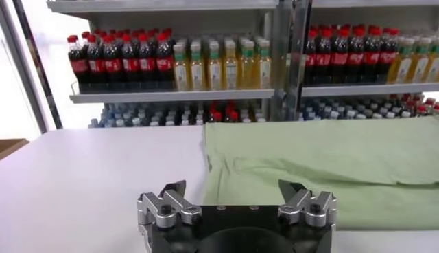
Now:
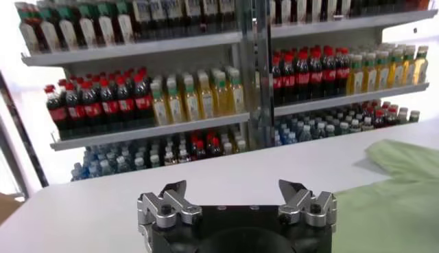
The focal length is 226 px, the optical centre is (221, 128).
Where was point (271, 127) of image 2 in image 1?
[295, 108]
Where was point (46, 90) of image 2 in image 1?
[69, 39]
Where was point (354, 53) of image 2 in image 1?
[404, 37]
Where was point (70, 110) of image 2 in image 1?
[91, 63]
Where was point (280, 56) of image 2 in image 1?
[317, 31]
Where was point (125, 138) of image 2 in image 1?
[142, 99]
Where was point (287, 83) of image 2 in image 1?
[321, 62]
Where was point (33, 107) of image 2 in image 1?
[59, 60]
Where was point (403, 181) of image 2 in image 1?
out of view
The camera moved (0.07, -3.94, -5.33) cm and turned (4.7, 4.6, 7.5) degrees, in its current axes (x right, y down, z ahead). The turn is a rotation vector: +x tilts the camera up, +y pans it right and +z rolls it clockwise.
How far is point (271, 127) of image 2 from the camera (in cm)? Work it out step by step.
In image 1: (295, 108)
Lens distortion: small
Without the rotation = (295, 108) rotated by (-4.7, -4.6, -7.5) degrees = (273, 119)
Shift in y = 119 - 127 = -8 px, too small to triangulate
Depth by eye ≈ 97.8 cm
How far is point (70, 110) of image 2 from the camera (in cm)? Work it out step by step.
In image 1: (91, 63)
Lens distortion: small
Without the rotation = (91, 63) rotated by (-4.7, -4.6, -7.5) degrees = (62, 99)
Shift in y = 99 - 110 = -11 px
Pixels from centre = 99 - 128 = -29 px
Depth = (focal length × move down - pixels from centre × move ahead) / shift = (226 × (-3.94) - (-29) × (-5.33)) / (-11) = (-890.44 - 154.57) / (-11) = -1045.01 / (-11) = 95.0 cm
